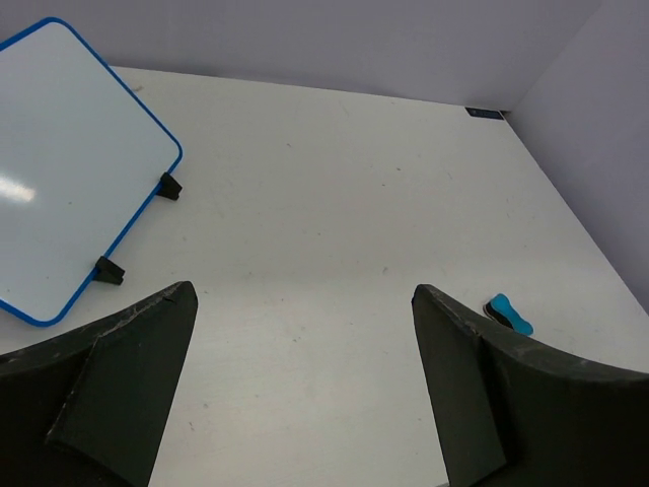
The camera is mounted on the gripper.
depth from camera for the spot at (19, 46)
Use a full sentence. The distance from the camera to the spot at (19, 46) is 41 centimeters.
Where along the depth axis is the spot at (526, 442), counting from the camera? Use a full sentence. The spot at (526, 442) has a depth from the camera of 7 centimeters.
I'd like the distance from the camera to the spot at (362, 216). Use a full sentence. Looking through the camera, the spot at (362, 216) is about 63 centimeters away.
